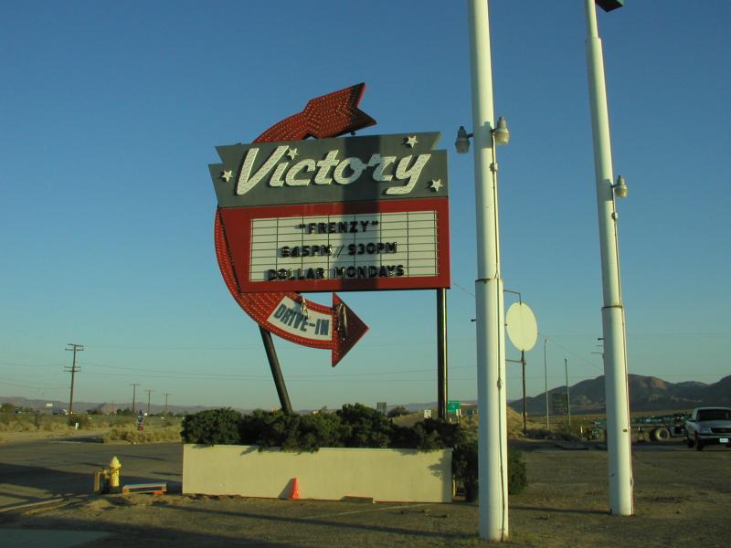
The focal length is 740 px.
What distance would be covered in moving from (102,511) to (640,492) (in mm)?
10249

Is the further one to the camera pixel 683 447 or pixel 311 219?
pixel 683 447

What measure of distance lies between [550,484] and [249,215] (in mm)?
9278

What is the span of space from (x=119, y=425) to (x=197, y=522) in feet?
226

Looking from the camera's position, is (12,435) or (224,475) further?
(12,435)

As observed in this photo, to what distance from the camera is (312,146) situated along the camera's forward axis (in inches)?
661

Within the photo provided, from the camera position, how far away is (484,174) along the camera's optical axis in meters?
10.2

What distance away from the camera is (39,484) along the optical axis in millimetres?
18500

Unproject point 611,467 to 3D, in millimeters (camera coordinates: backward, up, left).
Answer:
(-11359, -2971, -3786)

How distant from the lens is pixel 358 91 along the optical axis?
1727cm

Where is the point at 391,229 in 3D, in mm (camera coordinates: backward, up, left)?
(-15867, 952, -559)

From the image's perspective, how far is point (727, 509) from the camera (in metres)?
12.4

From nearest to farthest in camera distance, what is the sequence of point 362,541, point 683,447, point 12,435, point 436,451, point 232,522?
point 362,541 → point 232,522 → point 436,451 → point 683,447 → point 12,435

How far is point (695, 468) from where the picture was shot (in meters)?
21.2

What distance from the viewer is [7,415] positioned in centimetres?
7800

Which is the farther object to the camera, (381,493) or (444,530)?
(381,493)

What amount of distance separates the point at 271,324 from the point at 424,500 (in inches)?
208

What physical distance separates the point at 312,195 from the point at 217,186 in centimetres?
235

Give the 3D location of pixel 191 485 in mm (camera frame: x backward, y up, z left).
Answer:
(-14656, -4196, 3453)

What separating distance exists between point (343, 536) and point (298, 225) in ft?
26.6

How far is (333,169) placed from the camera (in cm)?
1647

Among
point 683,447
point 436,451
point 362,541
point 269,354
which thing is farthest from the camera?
point 683,447

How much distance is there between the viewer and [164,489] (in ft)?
49.1
